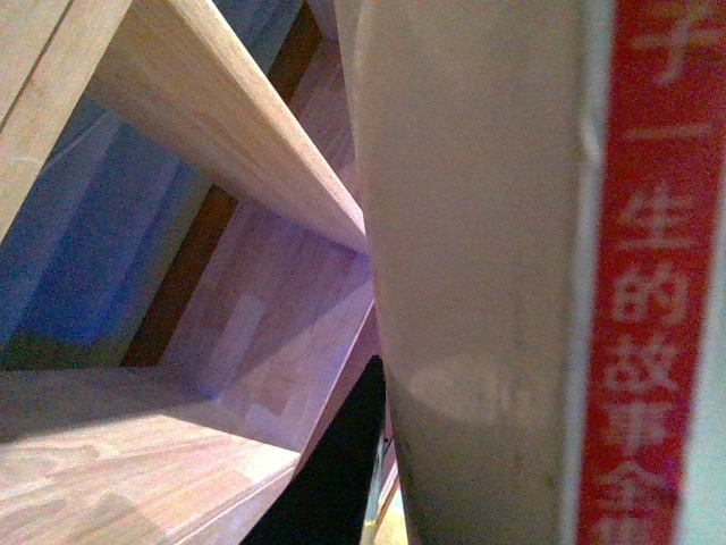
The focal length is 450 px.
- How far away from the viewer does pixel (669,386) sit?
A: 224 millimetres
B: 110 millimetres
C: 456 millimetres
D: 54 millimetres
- D: 54 millimetres
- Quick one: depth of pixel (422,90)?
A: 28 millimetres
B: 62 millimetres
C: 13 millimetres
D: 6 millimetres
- B: 62 millimetres
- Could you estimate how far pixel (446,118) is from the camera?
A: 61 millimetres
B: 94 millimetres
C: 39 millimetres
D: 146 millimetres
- A: 61 millimetres
